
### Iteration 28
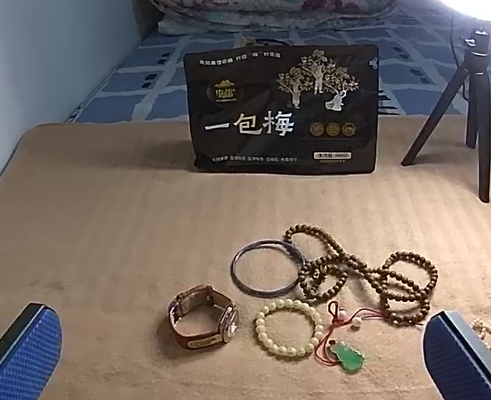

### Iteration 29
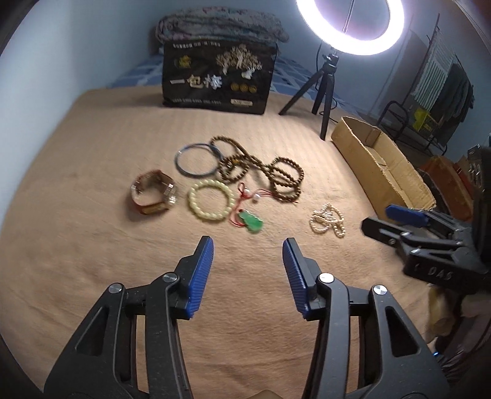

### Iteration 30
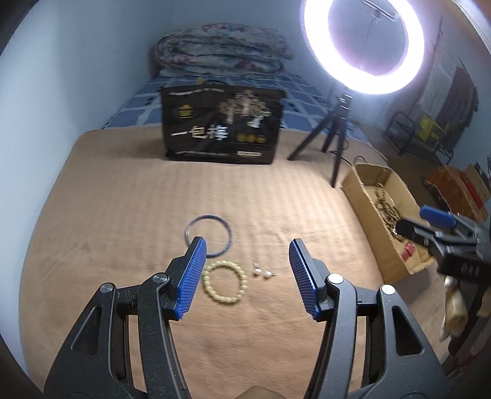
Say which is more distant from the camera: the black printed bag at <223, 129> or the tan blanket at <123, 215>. The black printed bag.
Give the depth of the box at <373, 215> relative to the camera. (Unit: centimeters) 28.6 cm.
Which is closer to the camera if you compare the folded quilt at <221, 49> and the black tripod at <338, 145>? The black tripod.
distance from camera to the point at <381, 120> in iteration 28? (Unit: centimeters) 65.9 cm.
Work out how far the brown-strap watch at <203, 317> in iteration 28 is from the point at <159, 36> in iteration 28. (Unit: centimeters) 103.6 cm.
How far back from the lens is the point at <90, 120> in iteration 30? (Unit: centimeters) 39.8 cm.
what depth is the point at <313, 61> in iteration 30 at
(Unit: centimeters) 126.3 cm.
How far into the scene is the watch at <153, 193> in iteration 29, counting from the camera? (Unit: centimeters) 22.2 cm.
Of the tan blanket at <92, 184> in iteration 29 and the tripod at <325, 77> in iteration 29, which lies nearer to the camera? The tan blanket.
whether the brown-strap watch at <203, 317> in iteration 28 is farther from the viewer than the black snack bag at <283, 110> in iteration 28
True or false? False.
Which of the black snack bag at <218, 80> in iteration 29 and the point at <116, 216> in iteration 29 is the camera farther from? The black snack bag at <218, 80> in iteration 29.
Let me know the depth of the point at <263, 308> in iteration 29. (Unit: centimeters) 16.2 cm.
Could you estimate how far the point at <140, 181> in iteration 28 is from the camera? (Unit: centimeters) 55.4 cm.
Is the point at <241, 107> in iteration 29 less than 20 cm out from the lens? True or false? False.
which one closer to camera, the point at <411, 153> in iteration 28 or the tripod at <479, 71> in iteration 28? The tripod at <479, 71> in iteration 28.
